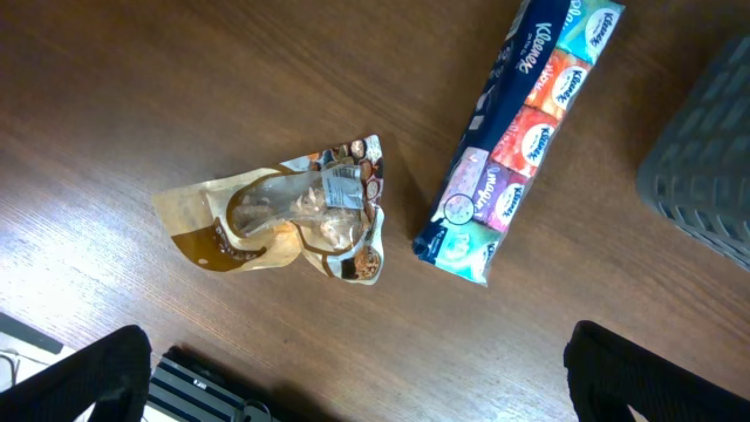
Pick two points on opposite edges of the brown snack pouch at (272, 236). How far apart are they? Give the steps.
Real size ≈ 17.7 cm
Edge pixels: (189, 259), (380, 207)
Apparent size = √((380 − 189)² + (259 − 207)²) = 198 px
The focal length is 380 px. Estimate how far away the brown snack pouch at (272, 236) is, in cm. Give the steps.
Depth = focal length × real size ÷ apparent size = 380 × 17.7 ÷ 198 = 34.0 cm
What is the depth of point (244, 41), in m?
0.371
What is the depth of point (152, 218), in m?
0.396
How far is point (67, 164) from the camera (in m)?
0.389
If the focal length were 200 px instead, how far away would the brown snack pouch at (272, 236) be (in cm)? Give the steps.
Depth = focal length × real size ÷ apparent size = 200 × 17.7 ÷ 198 = 17.9 cm
